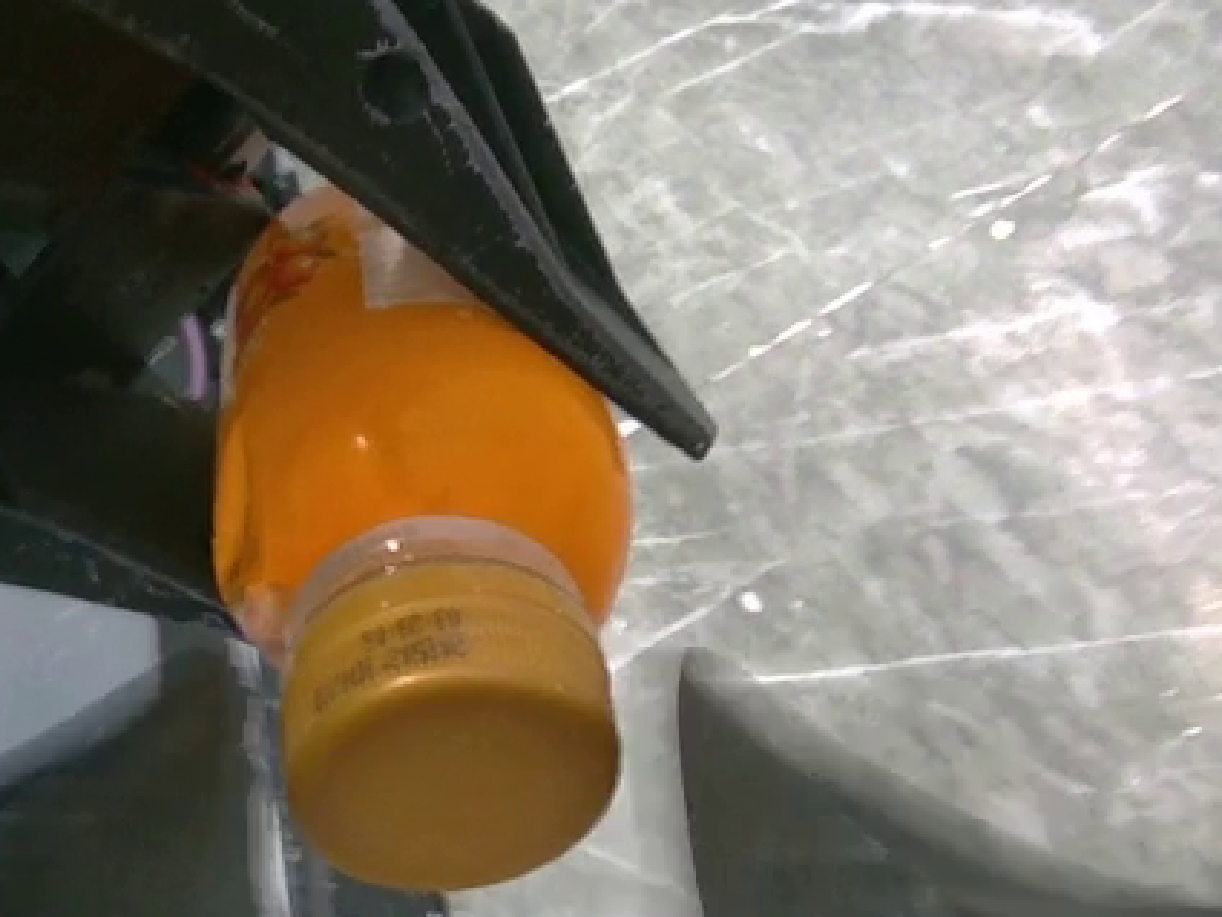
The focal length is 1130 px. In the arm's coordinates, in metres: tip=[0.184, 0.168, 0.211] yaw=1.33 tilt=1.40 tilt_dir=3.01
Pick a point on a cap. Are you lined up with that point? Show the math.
Cap: pixel (444, 731)
Where the gripper would land if it went straight down: (446, 677)
Error right in the picture ≈ 0.014 m
Error up in the picture ≈ -0.016 m
Picture right, in the arm's axes = (cos(yaw), sin(yaw)) = (cos(1.33), sin(1.33)) = (0.238, 0.971)
Picture up, in the arm's axes = (-sin(yaw), cos(yaw)) = (-0.971, 0.238)
Move = error right × picture right + error up × picture up = 0.014 × (0.238, 0.971) + (-0.016) × (-0.971, 0.238) = (0.019, 0.010) m
Target = tip + move = (0.184, 0.168) + (0.019, 0.010) = (0.203, 0.178) m
Length of the move = √(0.019² + 0.010²) = 0.021 m
Lined up (within 0.02 m)? 0.021 ≥ 0.02, so no
